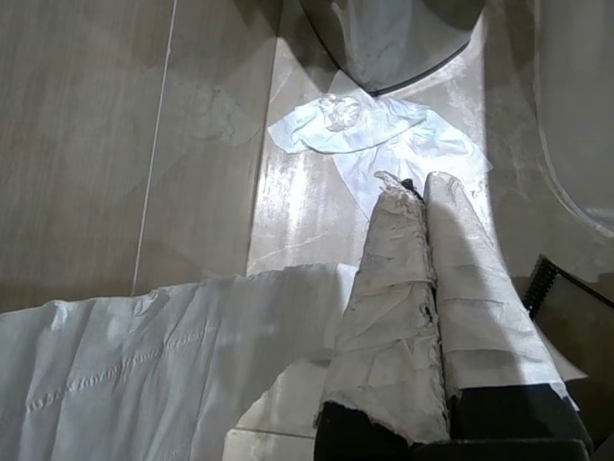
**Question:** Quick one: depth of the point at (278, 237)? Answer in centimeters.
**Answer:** 60.9 cm

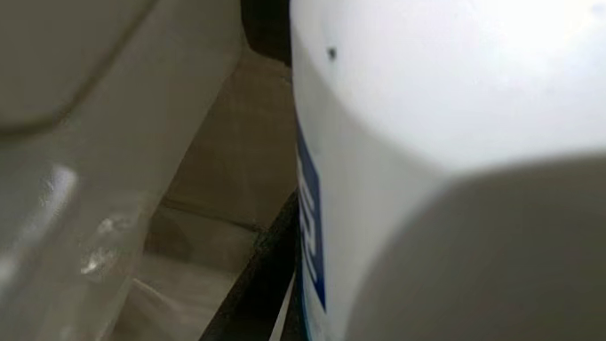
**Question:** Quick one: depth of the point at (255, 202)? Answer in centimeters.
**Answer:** 65.5 cm

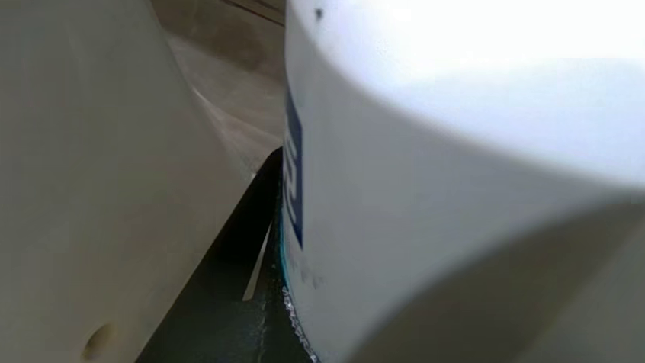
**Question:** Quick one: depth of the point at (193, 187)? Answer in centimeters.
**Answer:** 25.4 cm

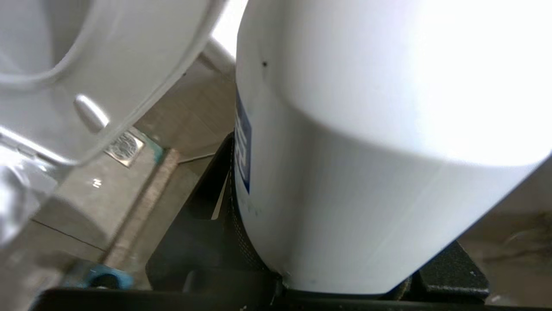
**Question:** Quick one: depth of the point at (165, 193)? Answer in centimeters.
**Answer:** 88.2 cm

